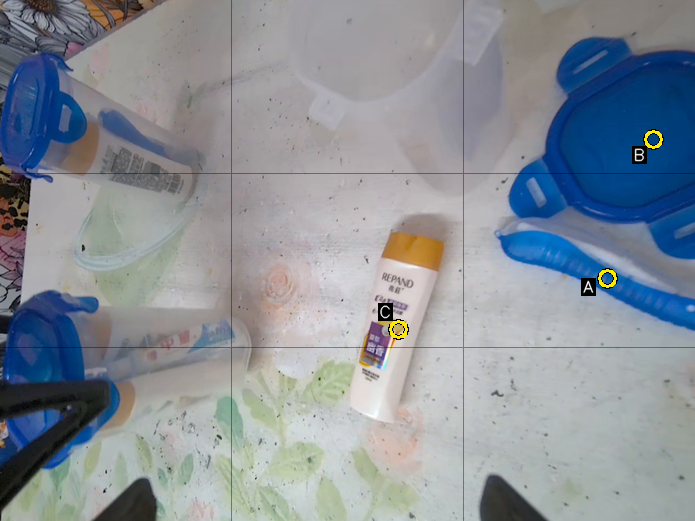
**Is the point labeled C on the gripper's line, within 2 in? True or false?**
False.

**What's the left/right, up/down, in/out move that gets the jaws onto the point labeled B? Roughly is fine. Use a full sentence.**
Along the gripper's own axes, the point labeled B is offset from the fingertips by 7 in right, 3 in up and 6 in forward.

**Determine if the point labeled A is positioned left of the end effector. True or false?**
False.

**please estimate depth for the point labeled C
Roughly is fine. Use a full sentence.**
The point labeled C has a depth from the camera of 9 in.

